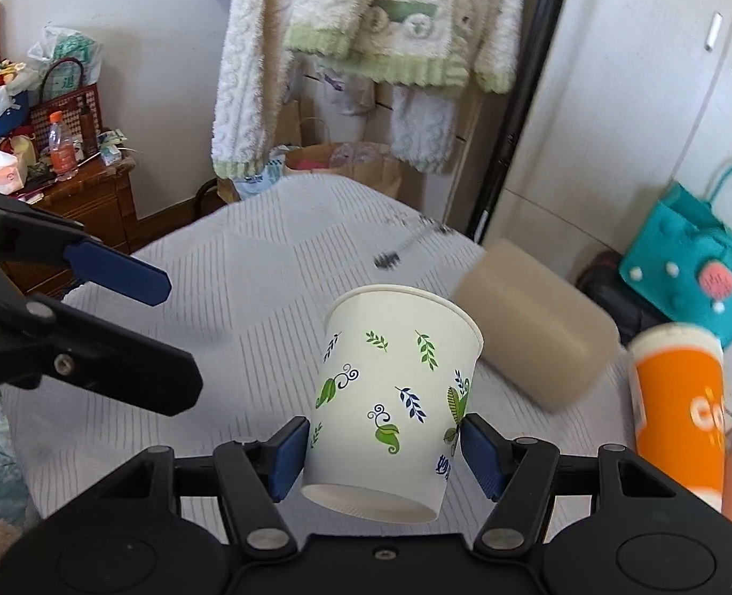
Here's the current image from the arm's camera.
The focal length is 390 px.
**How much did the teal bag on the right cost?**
Can't tell from the photo

**From where this photo was taken, how far away is the white patterned cloth at x=251, y=282?**
29.7cm

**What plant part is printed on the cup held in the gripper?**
Leaves

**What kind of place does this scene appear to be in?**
A room in a home

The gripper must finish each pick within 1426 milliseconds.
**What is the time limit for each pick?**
1426 milliseconds

**how much further is the surface at x=402, y=153 than the surface at x=275, y=233 from the cam**
68.3cm

